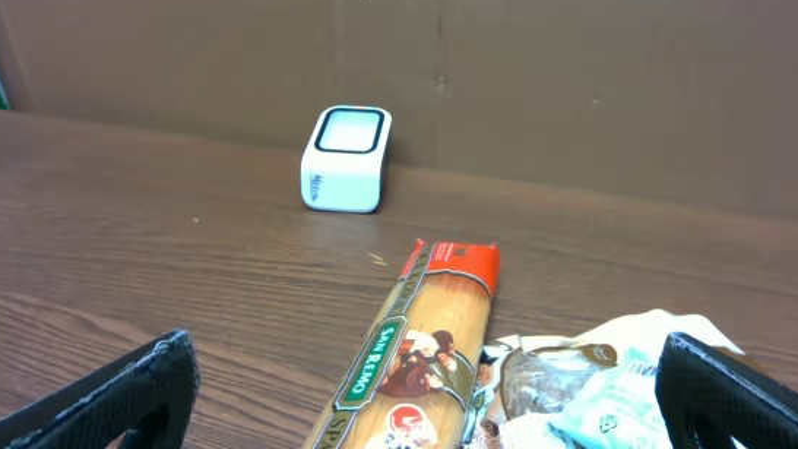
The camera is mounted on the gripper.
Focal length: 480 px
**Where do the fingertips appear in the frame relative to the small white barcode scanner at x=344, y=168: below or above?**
below

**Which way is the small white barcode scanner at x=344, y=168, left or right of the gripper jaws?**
left

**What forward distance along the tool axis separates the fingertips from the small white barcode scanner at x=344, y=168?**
about 16.1in

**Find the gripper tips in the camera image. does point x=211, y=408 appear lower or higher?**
lower

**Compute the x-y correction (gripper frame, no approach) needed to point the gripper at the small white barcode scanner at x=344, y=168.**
3.6in left; 5.1in down

